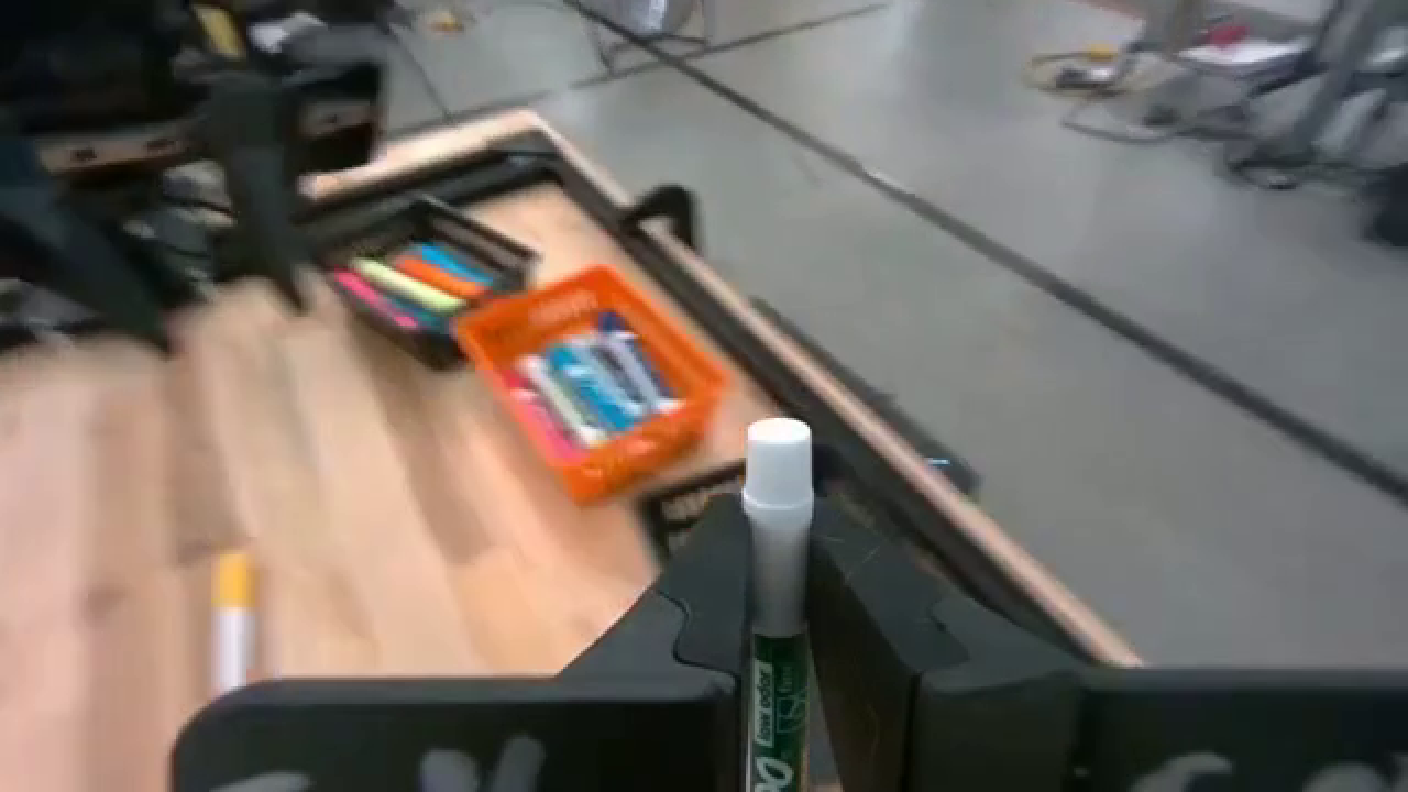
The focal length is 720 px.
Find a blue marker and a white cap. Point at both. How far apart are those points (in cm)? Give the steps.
Blue marker: pixel (568, 366), depth ≈ 47.3 cm
White cap: pixel (779, 496), depth ≈ 9.5 cm
Difference in the image plane ≈ 10.7 cm
Depth difference = 47.3 − 9.5 = 37.8 cm
Straight-line distance = √(difference in the image plane² + depth difference²) = √(10.7² + 37.8²) = 39.3 cm
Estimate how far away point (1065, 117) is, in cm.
266.9
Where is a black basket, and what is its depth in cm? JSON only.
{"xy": [432, 221], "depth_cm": 58.8}
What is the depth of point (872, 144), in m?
2.568
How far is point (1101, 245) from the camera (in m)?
2.084
